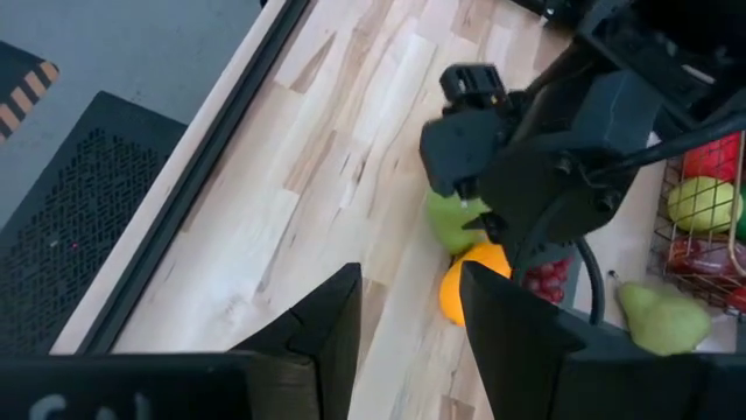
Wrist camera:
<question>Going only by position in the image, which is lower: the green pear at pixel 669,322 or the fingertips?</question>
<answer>The green pear at pixel 669,322 is lower in the image.</answer>
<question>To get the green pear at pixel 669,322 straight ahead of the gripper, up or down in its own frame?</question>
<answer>Shift down.</answer>
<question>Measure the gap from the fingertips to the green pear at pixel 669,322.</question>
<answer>That's about 44.5 centimetres.</answer>
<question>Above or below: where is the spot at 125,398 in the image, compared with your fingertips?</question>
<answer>In the image, the spot at 125,398 is below the fingertips.</answer>
